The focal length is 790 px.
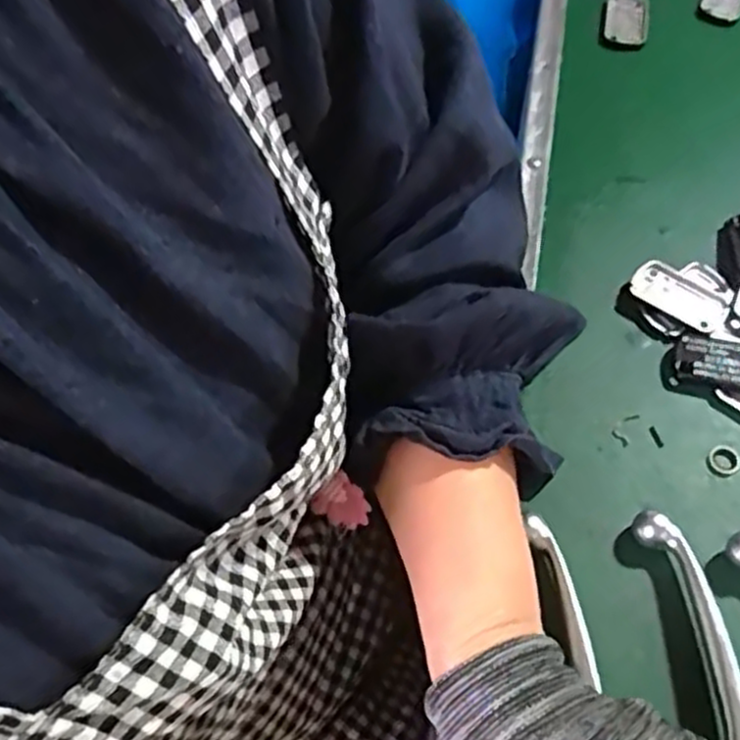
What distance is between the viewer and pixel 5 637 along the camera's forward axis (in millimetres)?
187

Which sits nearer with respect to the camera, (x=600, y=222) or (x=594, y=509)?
(x=594, y=509)

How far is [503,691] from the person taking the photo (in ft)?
0.841

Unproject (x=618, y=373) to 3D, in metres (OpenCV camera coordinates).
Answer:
(0.133, 0.003, 0.411)

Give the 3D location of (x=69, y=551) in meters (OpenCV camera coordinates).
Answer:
(-0.077, 0.047, 0.205)

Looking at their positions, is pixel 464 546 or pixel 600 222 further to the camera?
pixel 600 222

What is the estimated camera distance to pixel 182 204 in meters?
0.225

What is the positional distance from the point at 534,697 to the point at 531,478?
0.101 meters

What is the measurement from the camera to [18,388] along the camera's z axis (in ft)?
0.611

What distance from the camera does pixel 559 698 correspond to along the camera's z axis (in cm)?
25.4

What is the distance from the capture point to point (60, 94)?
0.646 feet

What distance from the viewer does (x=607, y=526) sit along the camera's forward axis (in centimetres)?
36.2

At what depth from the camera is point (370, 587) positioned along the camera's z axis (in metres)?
0.429

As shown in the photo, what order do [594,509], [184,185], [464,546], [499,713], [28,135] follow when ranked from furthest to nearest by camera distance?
[594,509] > [464,546] > [499,713] > [184,185] > [28,135]

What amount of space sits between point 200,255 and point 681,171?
362 mm

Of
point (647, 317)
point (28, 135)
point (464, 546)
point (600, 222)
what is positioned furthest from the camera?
point (600, 222)

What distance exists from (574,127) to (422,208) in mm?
234

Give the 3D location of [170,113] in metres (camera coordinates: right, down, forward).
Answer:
(-0.049, -0.064, 0.214)

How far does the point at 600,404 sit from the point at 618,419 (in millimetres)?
13

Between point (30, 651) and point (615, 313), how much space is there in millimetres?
336

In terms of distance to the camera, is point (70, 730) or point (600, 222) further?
point (600, 222)

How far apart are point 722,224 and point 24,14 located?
0.388m

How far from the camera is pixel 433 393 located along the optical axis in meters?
0.310
